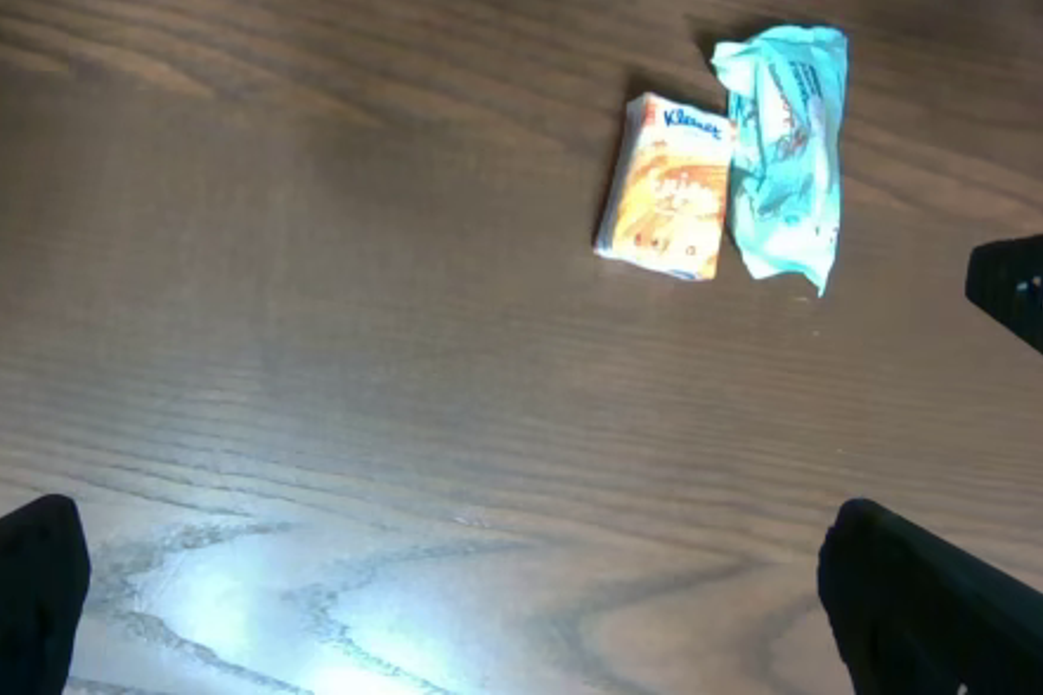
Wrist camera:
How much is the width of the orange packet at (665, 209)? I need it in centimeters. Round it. That'd be about 5 centimeters.
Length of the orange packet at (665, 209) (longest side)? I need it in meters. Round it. It's about 0.07 meters long.
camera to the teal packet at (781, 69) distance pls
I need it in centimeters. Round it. It's 34 centimeters away.
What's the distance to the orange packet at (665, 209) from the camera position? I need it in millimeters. About 333 millimeters.
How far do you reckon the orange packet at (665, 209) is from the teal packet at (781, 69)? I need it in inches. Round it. Best guess: 3 inches.
